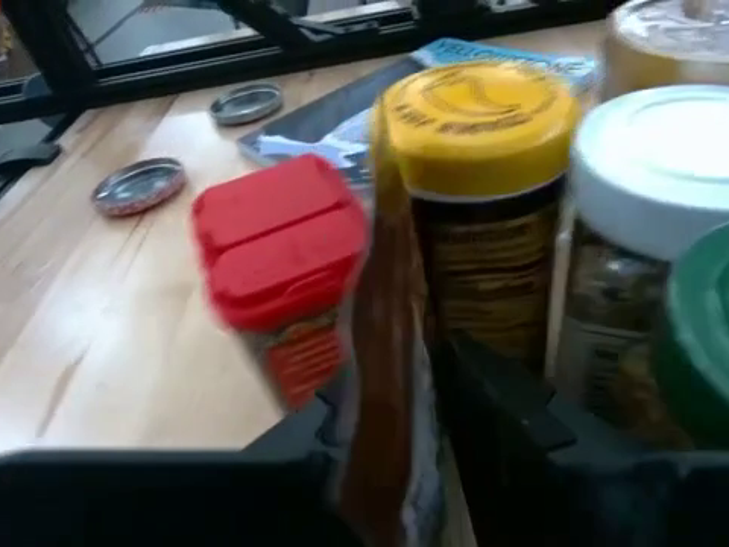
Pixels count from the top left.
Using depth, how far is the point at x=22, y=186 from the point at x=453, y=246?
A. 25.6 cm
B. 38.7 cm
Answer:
B. 38.7 cm
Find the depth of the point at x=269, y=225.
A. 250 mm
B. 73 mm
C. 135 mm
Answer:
C. 135 mm
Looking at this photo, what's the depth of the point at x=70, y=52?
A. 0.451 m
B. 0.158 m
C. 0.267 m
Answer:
A. 0.451 m
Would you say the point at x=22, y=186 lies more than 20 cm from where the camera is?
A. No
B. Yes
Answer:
B. Yes
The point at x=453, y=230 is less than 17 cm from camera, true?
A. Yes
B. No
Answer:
A. Yes
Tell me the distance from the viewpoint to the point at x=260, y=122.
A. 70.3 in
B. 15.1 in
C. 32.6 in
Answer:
B. 15.1 in
